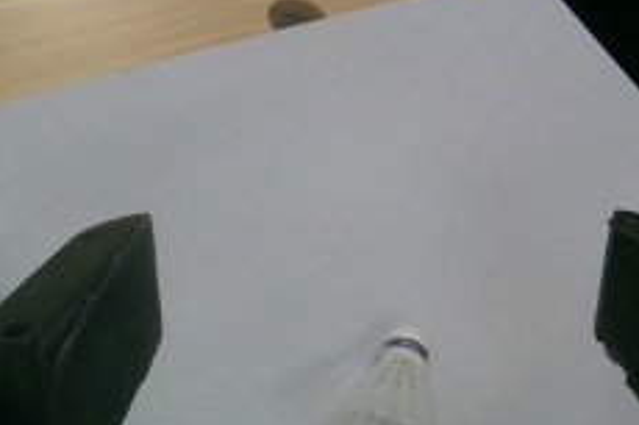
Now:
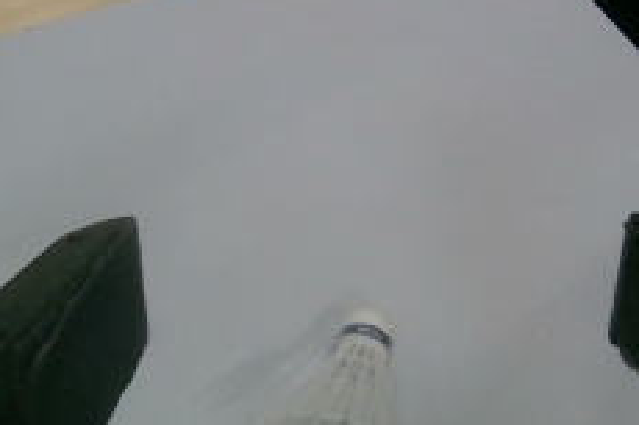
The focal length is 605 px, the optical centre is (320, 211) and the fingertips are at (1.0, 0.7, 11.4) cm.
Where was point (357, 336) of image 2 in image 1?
[399, 349]
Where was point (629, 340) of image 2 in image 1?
[613, 335]
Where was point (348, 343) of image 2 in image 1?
[392, 354]
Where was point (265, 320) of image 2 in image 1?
[319, 331]
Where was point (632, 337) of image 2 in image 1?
[615, 332]
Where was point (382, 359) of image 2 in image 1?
[420, 368]
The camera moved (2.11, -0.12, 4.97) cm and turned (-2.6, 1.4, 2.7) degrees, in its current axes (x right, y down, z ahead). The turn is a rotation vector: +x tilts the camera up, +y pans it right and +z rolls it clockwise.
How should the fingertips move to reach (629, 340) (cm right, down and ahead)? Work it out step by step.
Same point in image 1: (613, 335)
Lens distortion: small
Without the rotation = (613, 335) rotated by (2.6, -1.4, -2.7) degrees = (598, 292)
Parallax in y = 292 - 340 = -48 px
Pixels from centre = 292 - 211 = 81 px
Depth = (focal length * move down - pixels from centre * move ahead) / parallax = (605 * (-0.12) - 81 * 4.97) / (-48) = (-72.6 - 402.57) / (-48) = -475.17 / (-48) = 9.9 cm
Right of the camera = (x - centre x) * depth / focal length = (629 - 320) * 9.9 / 605 = 5.1 cm
Down from the camera = (y - centre y) * depth / focal length = (340 - 211) * 9.9 / 605 = 2.1 cm
From the fingertips = (right, down, depth) - fingertips = (5.1, 2.1, 9.9) - (1.0, 0.7, 11.4) = (4.1, 1.4, -1.5) cm
Is that point where the fingertips would close? maybe
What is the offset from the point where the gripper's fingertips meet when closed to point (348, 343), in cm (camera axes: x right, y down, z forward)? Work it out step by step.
Same point in image 1: (392, 354)
Lens distortion: small
Without the rotation = (392, 354) rotated by (2.6, -1.4, -2.7) degrees = (382, 322)
Parallax in x = 382 - 348 = 34 px
Pixels from centre = 382 - 320 = 62 px
Depth = (focal length * move right - pixels from centre * move ahead) / parallax = (605 * 2.11 - 62 * 4.97) / 34 = (1276.55 - 308.14) / 34 = 968.41 / 34 = 28.5 cm
Right of the camera = (x - centre x) * depth / focal length = (348 - 320) * 28.5 / 605 = 1.3 cm
Down from the camera = (y - centre y) * depth / focal length = (343 - 211) * 28.5 / 605 = 6.2 cm
From the fingertips = (right, down, depth) - fingertips = (1.3, 6.2, 28.5) - (1.0, 0.7, 11.4) = (0.3, 5.5, 17.1) cm
Is that point where the fingertips would close? no
